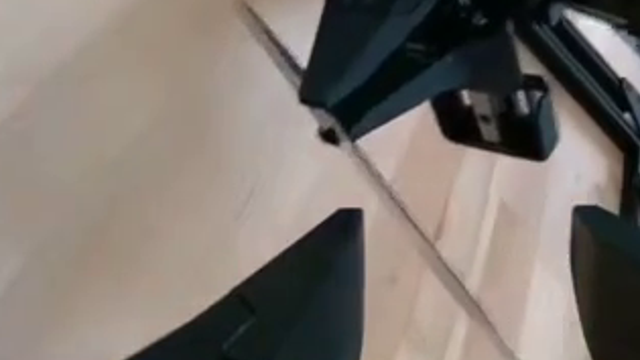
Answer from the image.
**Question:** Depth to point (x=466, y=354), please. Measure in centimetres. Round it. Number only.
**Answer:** 42

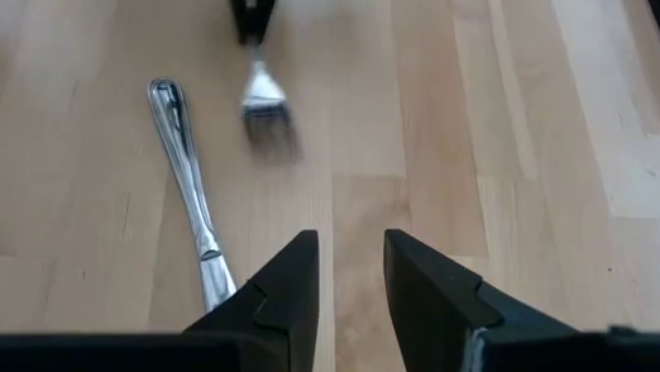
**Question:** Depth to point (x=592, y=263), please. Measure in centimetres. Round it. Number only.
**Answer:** 26

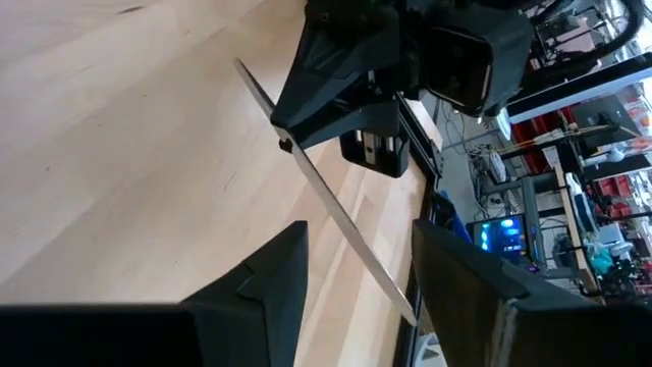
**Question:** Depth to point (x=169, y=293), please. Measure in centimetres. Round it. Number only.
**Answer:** 25

